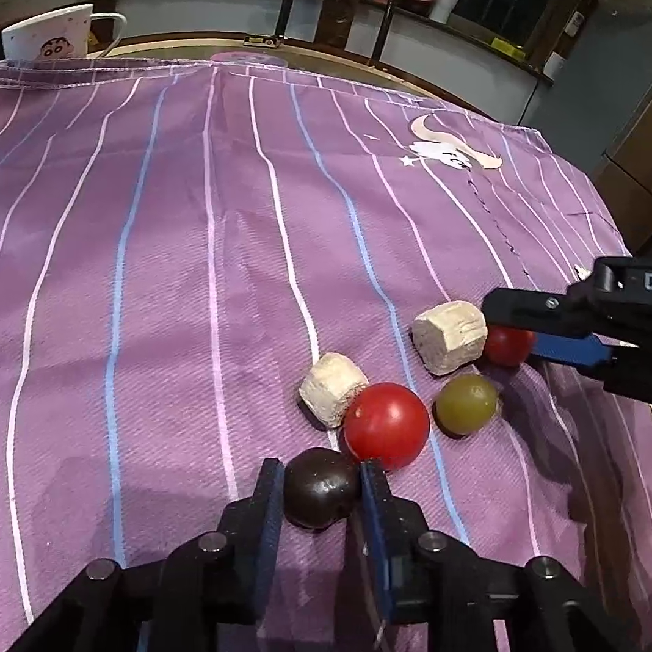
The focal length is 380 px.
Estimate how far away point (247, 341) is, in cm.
15.2
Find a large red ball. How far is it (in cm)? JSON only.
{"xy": [386, 422], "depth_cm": 12.4}
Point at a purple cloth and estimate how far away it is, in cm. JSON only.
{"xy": [105, 268], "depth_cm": 15.0}
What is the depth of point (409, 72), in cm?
110.2
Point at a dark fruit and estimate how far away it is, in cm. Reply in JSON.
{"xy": [322, 488], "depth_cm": 11.5}
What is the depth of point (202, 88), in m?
0.240
